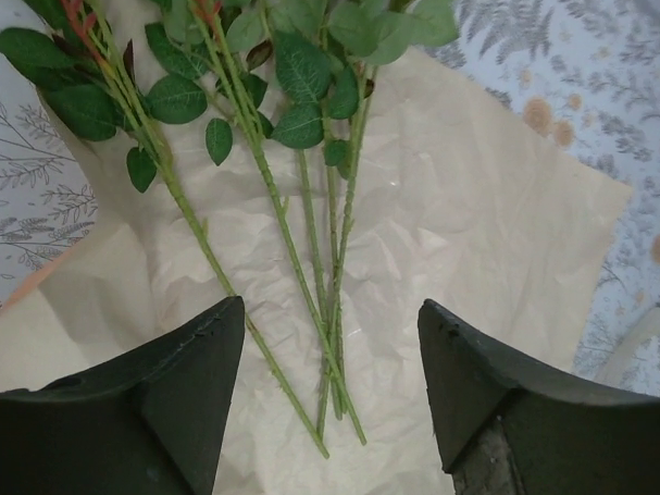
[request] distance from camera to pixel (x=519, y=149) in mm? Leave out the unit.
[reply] 410
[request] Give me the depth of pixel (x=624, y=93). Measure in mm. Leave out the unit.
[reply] 471
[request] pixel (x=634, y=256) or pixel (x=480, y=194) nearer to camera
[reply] pixel (x=480, y=194)
